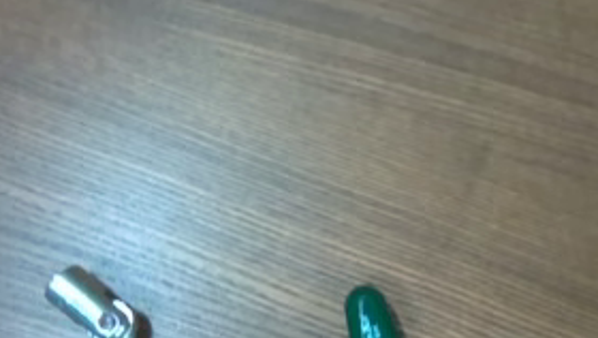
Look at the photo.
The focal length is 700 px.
point (92, 125) further than 540 millimeters from cam
Options: Yes | No
No

If I'm looking through this camera, how far away is point (464, 120)?
Options: 65 millimeters | 140 millimeters | 303 millimeters
303 millimeters

Is point (203, 110) nearer to the point the photo was taken from than point (376, 311)?
Options: Yes | No
No

Can you tell how far point (7, 206) is from the camera?
Options: 579 millimeters | 304 millimeters
304 millimeters

How far back from the lens is point (124, 116)?
Options: 315 millimeters | 168 millimeters
315 millimeters

How far away does point (509, 52) sit from the point where this was shot?
Options: 488 millimeters | 758 millimeters | 314 millimeters
314 millimeters

Calculate the distance from point (7, 206) to point (124, 116).
Options: 58 millimeters | 29 millimeters
58 millimeters

